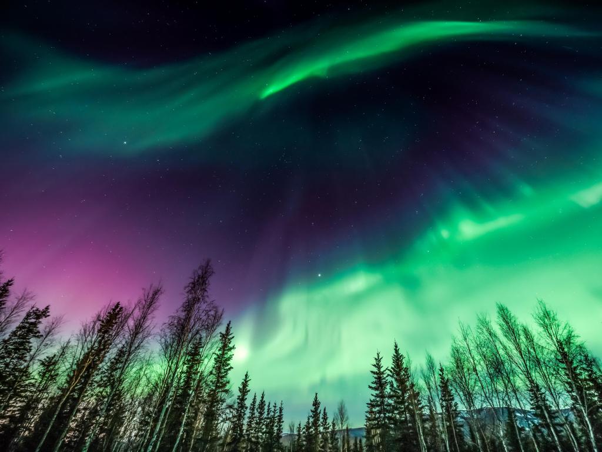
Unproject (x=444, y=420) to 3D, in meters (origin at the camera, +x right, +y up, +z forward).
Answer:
(17.90, -24.19, 31.02)

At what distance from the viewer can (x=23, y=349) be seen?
84.8 feet

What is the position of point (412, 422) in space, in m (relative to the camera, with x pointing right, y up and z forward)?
(13.45, -23.55, 29.92)

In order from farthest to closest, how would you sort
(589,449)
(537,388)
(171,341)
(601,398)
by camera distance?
(589,449) → (601,398) → (537,388) → (171,341)

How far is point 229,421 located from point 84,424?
53.3 feet

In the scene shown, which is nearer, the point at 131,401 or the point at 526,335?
the point at 526,335

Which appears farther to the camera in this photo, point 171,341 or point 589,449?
point 589,449

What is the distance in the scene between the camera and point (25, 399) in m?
27.4

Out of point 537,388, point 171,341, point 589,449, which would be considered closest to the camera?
point 171,341

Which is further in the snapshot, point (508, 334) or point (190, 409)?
point (190, 409)

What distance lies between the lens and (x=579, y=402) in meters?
15.2

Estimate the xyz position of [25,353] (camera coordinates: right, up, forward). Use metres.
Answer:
(-28.73, -13.28, 25.98)

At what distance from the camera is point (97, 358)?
18.0 meters

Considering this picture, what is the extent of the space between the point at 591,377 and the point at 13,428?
63.8 meters

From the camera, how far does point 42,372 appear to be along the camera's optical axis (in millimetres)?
27516

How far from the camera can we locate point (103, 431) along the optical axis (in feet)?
83.7

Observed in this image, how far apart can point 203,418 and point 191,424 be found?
7.51 feet

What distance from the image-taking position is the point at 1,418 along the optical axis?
19.8 meters

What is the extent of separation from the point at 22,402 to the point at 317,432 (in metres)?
45.1

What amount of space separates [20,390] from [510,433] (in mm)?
61266

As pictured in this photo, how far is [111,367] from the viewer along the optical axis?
25844mm

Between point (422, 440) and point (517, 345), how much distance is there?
44.5 ft

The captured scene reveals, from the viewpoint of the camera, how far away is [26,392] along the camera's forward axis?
2734 cm
